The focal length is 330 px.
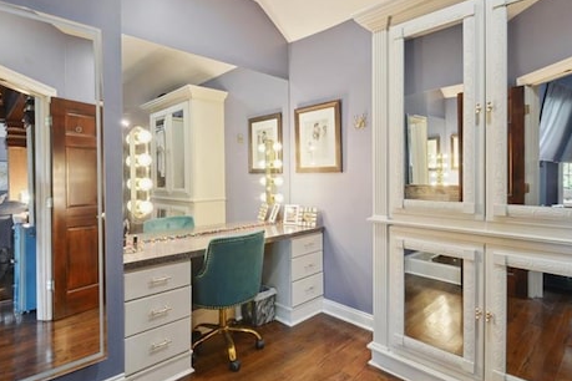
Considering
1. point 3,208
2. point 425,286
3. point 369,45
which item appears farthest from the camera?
point 369,45

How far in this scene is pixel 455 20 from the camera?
1789 millimetres

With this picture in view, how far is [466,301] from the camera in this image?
1.86 meters

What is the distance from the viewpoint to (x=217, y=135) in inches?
110

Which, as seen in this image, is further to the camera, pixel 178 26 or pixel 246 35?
pixel 246 35

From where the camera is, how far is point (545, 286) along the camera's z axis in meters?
1.65

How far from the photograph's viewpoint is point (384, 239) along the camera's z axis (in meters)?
2.15

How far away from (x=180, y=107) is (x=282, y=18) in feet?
4.35

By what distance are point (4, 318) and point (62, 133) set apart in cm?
90

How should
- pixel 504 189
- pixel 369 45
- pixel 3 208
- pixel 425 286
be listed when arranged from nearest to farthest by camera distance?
pixel 3 208, pixel 504 189, pixel 425 286, pixel 369 45

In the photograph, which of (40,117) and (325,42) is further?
(325,42)

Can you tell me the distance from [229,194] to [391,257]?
145cm

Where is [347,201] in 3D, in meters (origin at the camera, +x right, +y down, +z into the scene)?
(0.52, 0.09, 2.86)

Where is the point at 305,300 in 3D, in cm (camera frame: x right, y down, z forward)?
(17, 97, 293)

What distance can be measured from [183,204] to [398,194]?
5.30 feet

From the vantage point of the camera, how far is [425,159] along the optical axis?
6.56 ft

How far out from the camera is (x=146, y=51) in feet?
7.19

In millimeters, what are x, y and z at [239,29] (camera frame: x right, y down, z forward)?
(-403, -1401, 2768)

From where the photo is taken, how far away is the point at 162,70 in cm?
229

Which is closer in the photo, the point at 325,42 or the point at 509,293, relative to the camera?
the point at 509,293

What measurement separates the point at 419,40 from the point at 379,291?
5.23 ft

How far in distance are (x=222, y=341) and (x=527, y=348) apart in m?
1.94

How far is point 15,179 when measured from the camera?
1.45 meters
